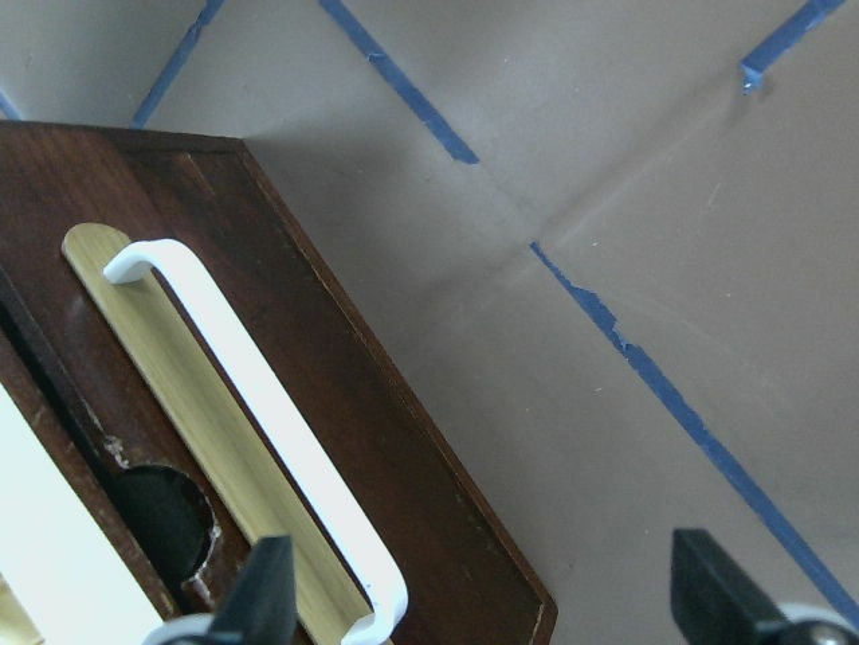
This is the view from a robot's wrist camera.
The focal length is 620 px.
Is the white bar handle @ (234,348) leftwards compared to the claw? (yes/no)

yes

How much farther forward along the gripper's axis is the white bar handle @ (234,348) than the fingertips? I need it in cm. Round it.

6 centimeters

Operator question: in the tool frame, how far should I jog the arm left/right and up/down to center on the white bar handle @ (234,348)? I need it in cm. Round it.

8 centimeters left, 4 centimeters up

